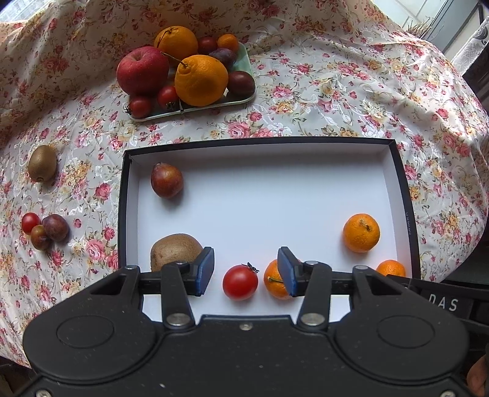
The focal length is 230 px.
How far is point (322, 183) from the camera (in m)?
0.270
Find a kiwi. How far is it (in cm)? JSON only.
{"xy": [174, 249], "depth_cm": 20.5}
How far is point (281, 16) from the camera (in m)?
0.296
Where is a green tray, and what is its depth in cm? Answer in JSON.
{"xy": [244, 98], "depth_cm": 29.8}
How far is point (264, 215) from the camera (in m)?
0.258
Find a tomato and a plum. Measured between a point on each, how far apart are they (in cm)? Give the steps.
Tomato: at (240, 282), depth: about 21.2 cm
Plum: at (167, 180), depth: about 23.3 cm
Gap across the image: about 12.8 cm
Depth gap = 23.3 - 21.2 = 2.1 cm
Total distance = sqrt(gap across the image^2 + depth gap^2) = sqrt(12.8^2 + 2.1^2) = 13.0 cm
